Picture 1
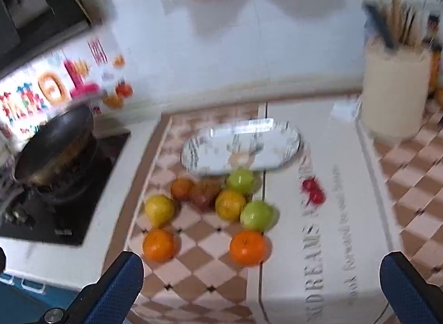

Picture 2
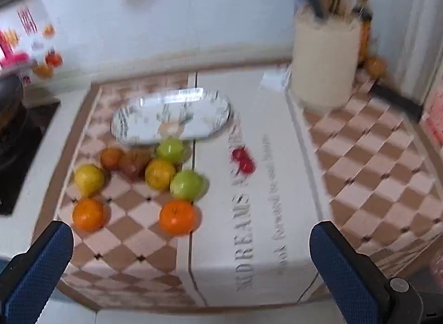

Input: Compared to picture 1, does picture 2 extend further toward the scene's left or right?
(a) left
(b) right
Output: (b)
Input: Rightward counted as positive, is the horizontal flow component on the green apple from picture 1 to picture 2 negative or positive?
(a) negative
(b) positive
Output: (a)
